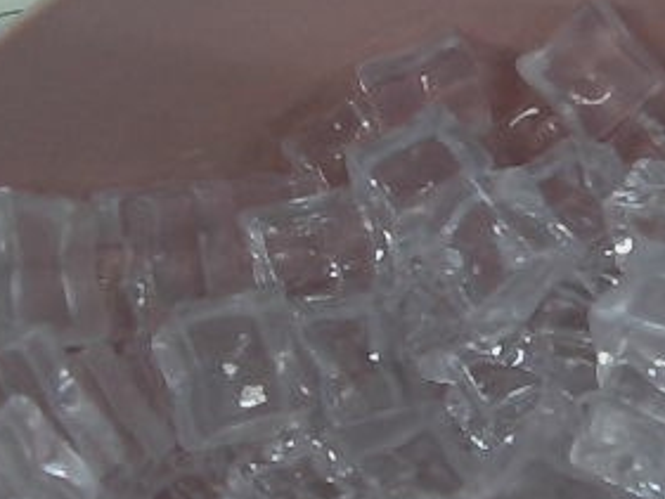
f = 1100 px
[request] Give me the depth of pixel [372, 199]. Use cm. No need to be exact. Answer in a sentence.
[reply] I'd say 22 cm.
[request] What's the depth to pixel [422, 211]? Use cm. No need to be exact. Tell me briefly.
[reply] 22 cm, roughly.
[request] Would pixel [270, 46] be more than 11 cm from the camera in this shot? Write 1 for yes and 0 for no.
[reply] 1
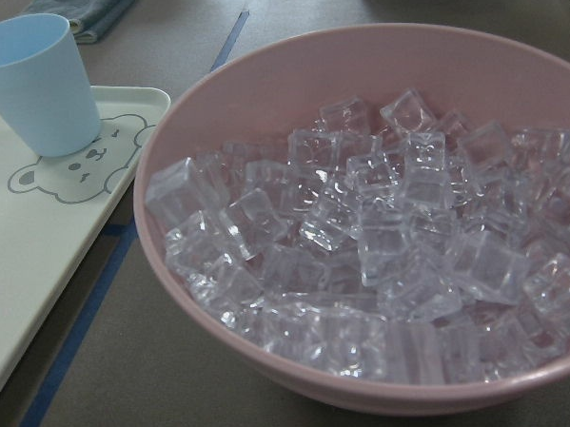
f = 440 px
[request] Give me the depth of pixel [33, 163]. Use cm. No need to be exact. Answer in a sentence.
[reply] I'd say 35 cm.
[request] What's the depth to pixel [265, 69]? Use cm. No need to be exact. Tell me briefly.
[reply] 24 cm, roughly.
[request] Would pixel [128, 387] be more than 53 cm from the camera in this shot? Write 1 for yes and 0 for no.
[reply] 0
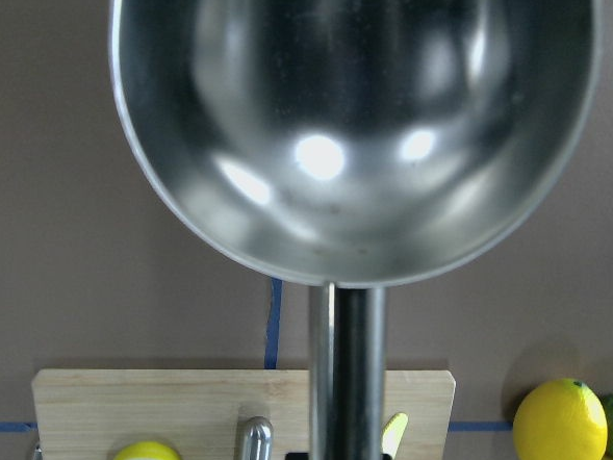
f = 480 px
[request] Give me the depth of pixel [49, 380]. Use cm. No need to be exact. Answer in a sentence.
[reply] I'd say 36 cm.
[request] What's the depth to pixel [94, 366]? Use cm. No need to be exact. Tell me briefly.
[reply] 38 cm, roughly.
[request] Would pixel [330, 112] be more than 29 cm from the camera in this shot? Write 1 for yes and 0 for no.
[reply] 0
